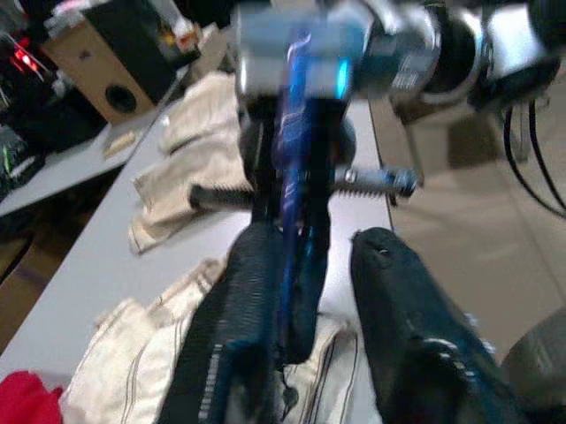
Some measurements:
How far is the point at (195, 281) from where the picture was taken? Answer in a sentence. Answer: From the lens, the point at (195, 281) is about 0.522 m away.
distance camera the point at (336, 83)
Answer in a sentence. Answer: Relative to the camera, the point at (336, 83) sits at a depth of 0.128 m.
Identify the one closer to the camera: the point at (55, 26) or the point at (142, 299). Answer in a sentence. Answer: Between the point at (55, 26) and the point at (142, 299), the one that comes first in depth is the point at (142, 299).
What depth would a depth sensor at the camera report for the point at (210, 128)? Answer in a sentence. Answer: The camera sees the point at (210, 128) at a depth of 0.744 m.
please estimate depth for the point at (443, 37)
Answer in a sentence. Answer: The z-distance from the camera to the point at (443, 37) is 0.253 m.
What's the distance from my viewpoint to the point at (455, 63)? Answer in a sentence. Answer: The distance from the camera to the point at (455, 63) is 0.267 m.
